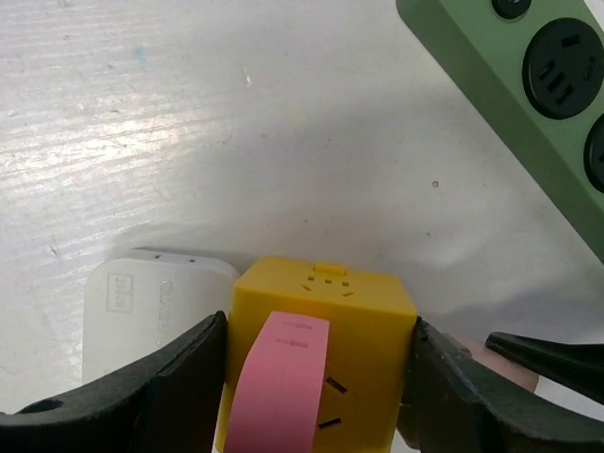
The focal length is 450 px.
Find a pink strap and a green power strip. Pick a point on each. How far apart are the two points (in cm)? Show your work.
Pink strap: at (271, 422), depth ≈ 9.0 cm
Green power strip: at (537, 64), depth ≈ 16.9 cm
Gap across the image ≈ 14.1 cm
Depth gap = 16.9 − 9.0 = 7.9 cm
Total distance = √(gap across the image² + depth gap²) = √(14.1² + 7.9²) = 16.2 cm
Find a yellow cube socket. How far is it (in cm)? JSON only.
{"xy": [368, 308], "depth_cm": 13.4}
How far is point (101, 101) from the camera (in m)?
0.16
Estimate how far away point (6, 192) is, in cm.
16.3
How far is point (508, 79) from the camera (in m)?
0.17
